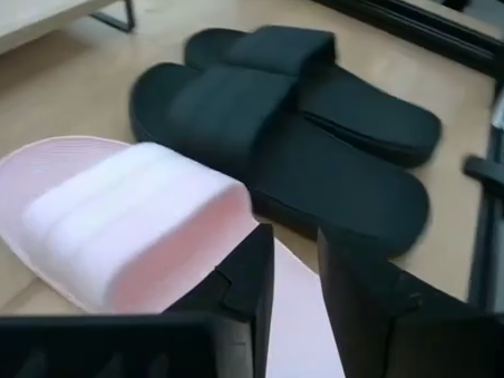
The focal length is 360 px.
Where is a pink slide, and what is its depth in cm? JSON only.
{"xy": [115, 215], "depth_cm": 16.6}
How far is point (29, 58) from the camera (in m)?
0.318
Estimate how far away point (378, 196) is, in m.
0.248
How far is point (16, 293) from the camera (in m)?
0.192
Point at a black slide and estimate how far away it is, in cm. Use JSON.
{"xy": [378, 122], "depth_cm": 30.4}
